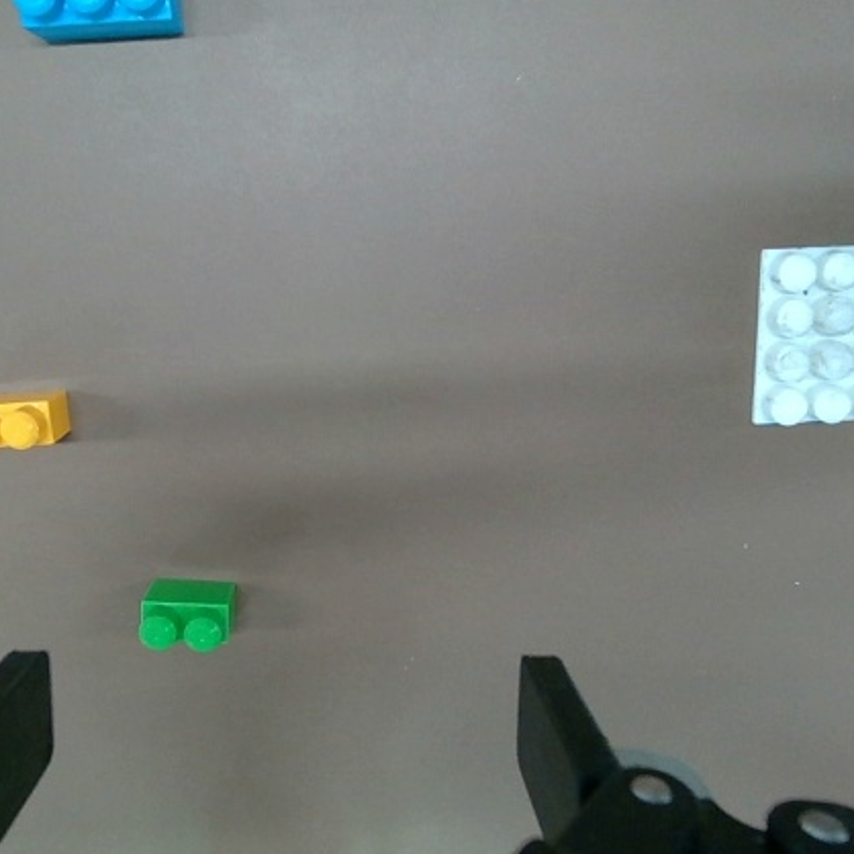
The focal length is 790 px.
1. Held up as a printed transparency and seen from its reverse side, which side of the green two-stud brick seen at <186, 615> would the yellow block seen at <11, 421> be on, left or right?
right
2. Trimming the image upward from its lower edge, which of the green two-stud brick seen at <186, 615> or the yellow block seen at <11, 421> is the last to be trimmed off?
the yellow block
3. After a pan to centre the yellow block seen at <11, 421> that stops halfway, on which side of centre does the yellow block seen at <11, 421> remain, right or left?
left
